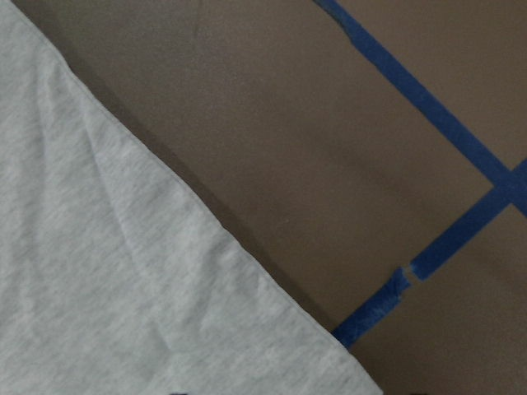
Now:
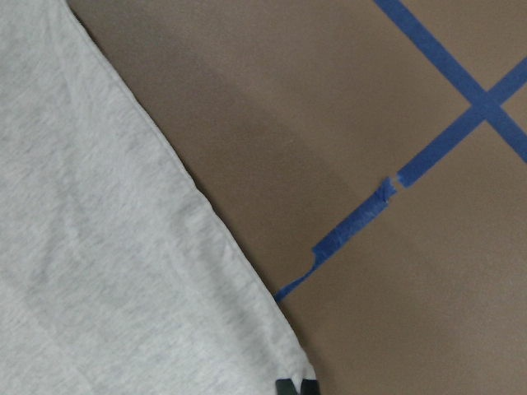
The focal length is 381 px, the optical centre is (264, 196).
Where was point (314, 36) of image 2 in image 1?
[314, 106]
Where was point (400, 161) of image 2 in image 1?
[414, 248]
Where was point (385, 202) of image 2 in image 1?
[397, 297]
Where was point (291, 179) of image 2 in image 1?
[286, 266]
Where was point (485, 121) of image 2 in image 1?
[511, 204]
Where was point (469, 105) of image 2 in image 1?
[492, 186]
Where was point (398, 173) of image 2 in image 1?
[412, 262]
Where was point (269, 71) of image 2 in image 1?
[263, 142]
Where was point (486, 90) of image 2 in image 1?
[510, 169]
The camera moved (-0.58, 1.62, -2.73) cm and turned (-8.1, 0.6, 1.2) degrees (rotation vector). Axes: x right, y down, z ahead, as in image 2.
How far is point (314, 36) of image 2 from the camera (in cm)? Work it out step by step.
In image 1: (314, 106)
Lens distortion: small
Corrected for the turn = (314, 106) rotated by (8.1, -0.6, -1.2) degrees = (310, 46)
Parallax in y = 46 - 36 = 10 px
Pixels from centre = 46 - 196 = -150 px
Depth = (focal length · move down - pixels from centre · move ahead) / parallax = (381 · 1.62 - (-150) · (-2.73)) / 10 = (617.22 - 409.5) / 10 = 207.72 / 10 = 20.8 cm
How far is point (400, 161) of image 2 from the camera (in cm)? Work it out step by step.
In image 1: (414, 248)
Lens distortion: small
Corrected for the turn = (414, 248) rotated by (8.1, -0.6, -1.2) degrees = (409, 191)
Parallax in y = 191 - 161 = 30 px
Pixels from centre = 191 - 196 = -5 px
Depth = (focal length · move down - pixels from centre · move ahead) / parallax = (381 · 1.62 - (-5) · (-2.73)) / 30 = (617.22 - 13.65) / 30 = 603.57 / 30 = 20.1 cm
